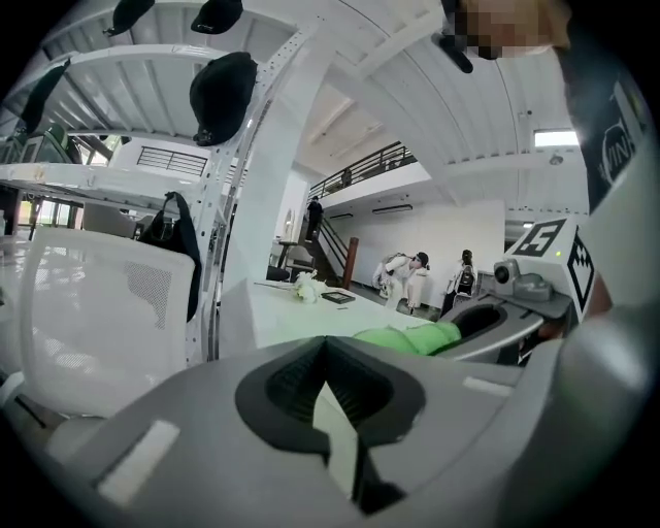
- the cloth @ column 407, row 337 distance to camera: 111 millimeters
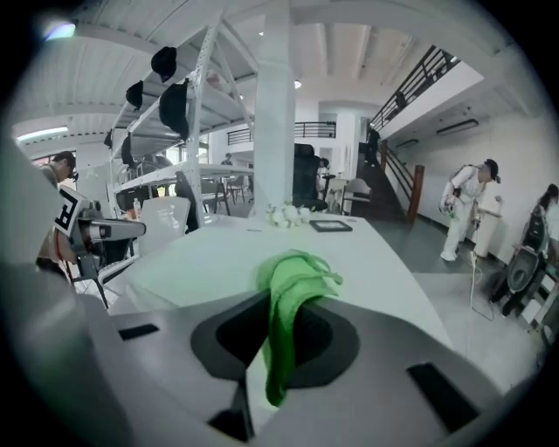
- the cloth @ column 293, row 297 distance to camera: 90 millimeters
